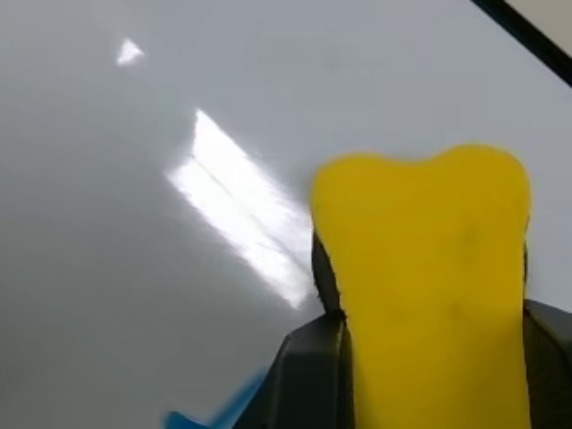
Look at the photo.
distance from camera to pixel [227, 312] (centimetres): 11.8
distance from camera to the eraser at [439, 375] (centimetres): 8.9
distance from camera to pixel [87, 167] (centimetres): 12.7
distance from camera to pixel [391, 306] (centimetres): 9.2
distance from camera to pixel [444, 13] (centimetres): 13.1
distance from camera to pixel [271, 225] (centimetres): 12.2
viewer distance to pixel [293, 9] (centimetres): 13.3
